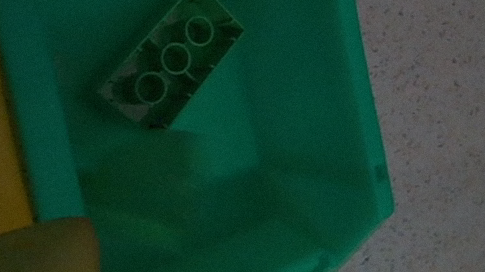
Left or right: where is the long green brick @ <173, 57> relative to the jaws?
left
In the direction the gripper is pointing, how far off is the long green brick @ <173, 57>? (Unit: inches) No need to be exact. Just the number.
5
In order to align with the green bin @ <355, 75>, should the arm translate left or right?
right
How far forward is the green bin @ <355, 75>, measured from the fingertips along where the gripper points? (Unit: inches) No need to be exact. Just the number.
4
